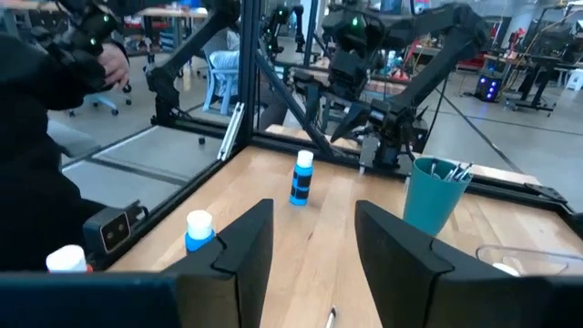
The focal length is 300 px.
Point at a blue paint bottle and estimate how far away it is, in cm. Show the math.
Position in the image: (304, 169)
Opposite edges: (297, 204), (306, 150)
Size in the image = sqrt((306 - 297)**2 + (204 - 150)**2) = 55 px
True size ~ 10.2 cm
Depth = focal length * true size / size in the image = 300 * 10.2 / 55 = 55.6 cm
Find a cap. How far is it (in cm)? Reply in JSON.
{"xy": [66, 260], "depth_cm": 25.8}
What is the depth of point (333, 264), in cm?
42.5
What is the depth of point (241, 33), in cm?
66.2
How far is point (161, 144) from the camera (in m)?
2.660
